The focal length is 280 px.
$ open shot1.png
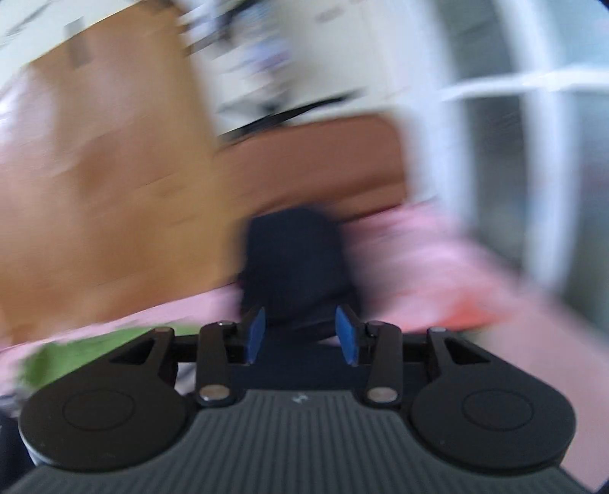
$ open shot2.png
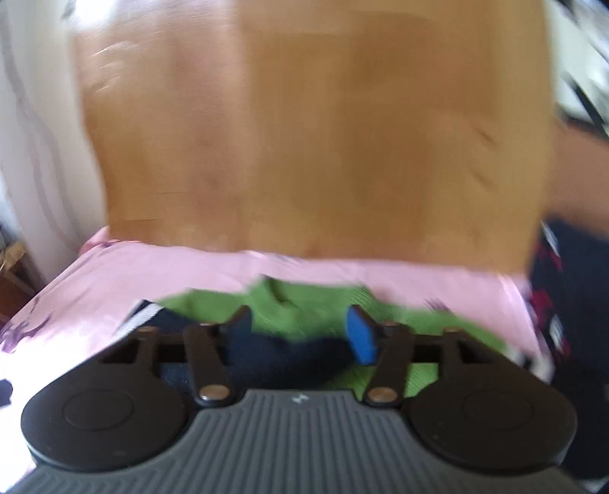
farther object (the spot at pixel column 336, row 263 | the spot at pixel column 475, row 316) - The spot at pixel column 336, row 263.
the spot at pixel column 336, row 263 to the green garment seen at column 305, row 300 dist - 95 mm.
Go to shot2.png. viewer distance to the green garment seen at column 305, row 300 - 292 mm.
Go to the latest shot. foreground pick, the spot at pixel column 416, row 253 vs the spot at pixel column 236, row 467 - The spot at pixel column 236, row 467.
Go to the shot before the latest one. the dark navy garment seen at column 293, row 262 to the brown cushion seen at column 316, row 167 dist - 133 mm.
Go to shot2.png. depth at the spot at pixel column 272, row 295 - 294 mm.
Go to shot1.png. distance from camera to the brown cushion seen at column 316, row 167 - 367 mm.
